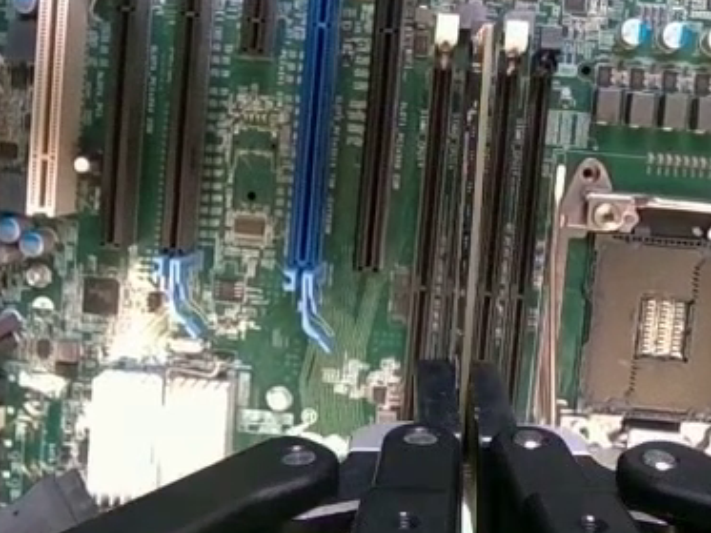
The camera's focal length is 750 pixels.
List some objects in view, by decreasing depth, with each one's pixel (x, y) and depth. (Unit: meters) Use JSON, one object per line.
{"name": "black memory slot", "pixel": [429, 216], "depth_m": 0.237}
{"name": "black memory slot", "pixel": [492, 297], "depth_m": 0.236}
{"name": "black memory slot", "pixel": [546, 61], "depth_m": 0.222}

